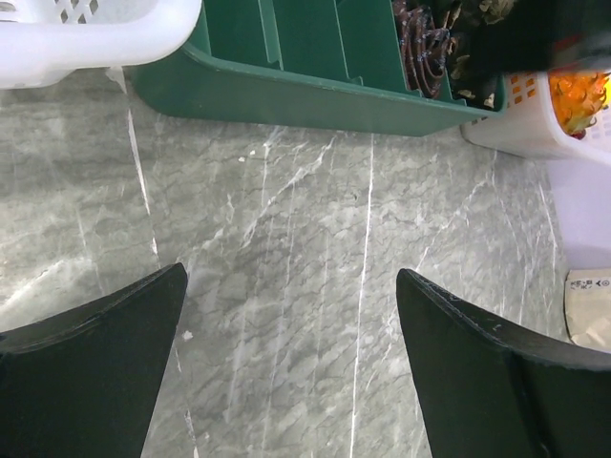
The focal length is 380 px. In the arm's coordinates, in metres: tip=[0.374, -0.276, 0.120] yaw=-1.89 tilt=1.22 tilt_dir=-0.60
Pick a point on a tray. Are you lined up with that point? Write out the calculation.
Tray: pixel (285, 94)
Going straight down, the gripper lands at: (195, 290)
Gap right in the picture ≈ 0.017 m
Gap up in the picture ≈ 0.106 m
Picture right, in the arm's axes = (cos(yaw), sin(yaw)) = (cos(-1.89), sin(-1.89)) = (-0.314, -0.949)
Picture up, in the arm's axes = (-sin(yaw), cos(yaw)) = (0.949, -0.314)
Move = gap right × picture right + gap up × picture up = 0.017 × (-0.314, -0.949) + 0.106 × (0.949, -0.314) = (0.095, -0.049) m
Target = tip + move = (0.374, -0.276) + (0.095, -0.049) = (0.469, -0.325) m
Length of the move = √(0.095² + (-0.049)²) = 0.107 m
Lined up (within 0.02 m)? 0.107 ≥ 0.02, so no
